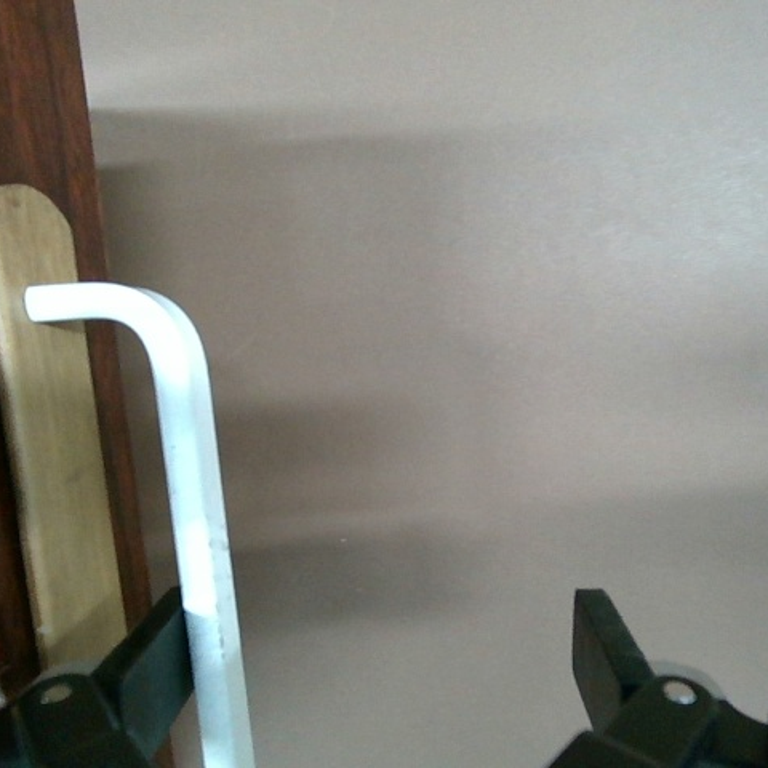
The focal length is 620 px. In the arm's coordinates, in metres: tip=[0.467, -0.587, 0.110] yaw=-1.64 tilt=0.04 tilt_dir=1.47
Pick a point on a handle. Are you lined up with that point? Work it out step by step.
Handle: pixel (196, 464)
Going straight down, the gripper lands at: (417, 504)
Gap right in the image ≈ -0.037 m
Gap up in the image ≈ 0.052 m
Image right, in the arm's axes = (cos(yaw), sin(yaw)) = (cos(-1.64), sin(-1.64)) = (-0.069, -0.998)
Image up, in the arm's axes = (-sin(yaw), cos(yaw)) = (0.998, -0.069)
Move = gap right · image right + gap up · image up = -0.037 · (-0.069, -0.998) + 0.052 · (0.998, -0.069) = (0.054, 0.033) m
Goal = tip + move = (0.467, -0.587) + (0.054, 0.033) = (0.521, -0.554) m
Distance to move = √(0.054² + 0.033²) = 0.063 m
Lined up (within 0.02 m)? 0.063 ≥ 0.02, so no
